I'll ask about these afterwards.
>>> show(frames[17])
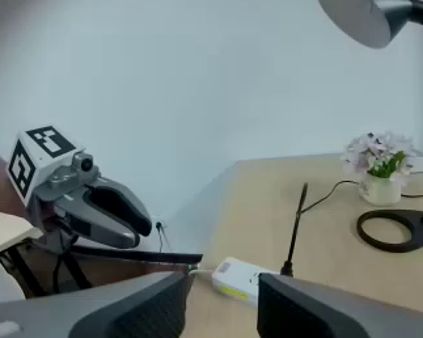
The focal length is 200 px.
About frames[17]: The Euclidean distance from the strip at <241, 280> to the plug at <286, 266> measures ten centimetres.
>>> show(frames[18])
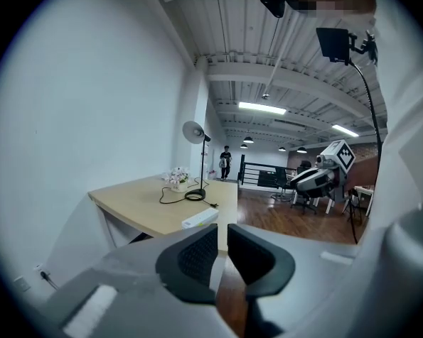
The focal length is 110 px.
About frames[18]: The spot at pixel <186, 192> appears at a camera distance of seventy-six centimetres.
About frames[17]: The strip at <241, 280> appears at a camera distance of twenty-eight centimetres.
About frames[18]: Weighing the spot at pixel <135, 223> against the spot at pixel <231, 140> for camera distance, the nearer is the spot at pixel <135, 223>.
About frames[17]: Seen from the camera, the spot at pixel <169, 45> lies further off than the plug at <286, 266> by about fifty-seven centimetres.
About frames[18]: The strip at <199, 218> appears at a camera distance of forty-two centimetres.
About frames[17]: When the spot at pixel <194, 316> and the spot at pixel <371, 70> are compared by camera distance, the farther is the spot at pixel <371, 70>.
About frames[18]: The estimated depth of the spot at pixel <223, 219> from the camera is forty-nine centimetres.
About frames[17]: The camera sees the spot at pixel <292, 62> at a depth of eighty centimetres.
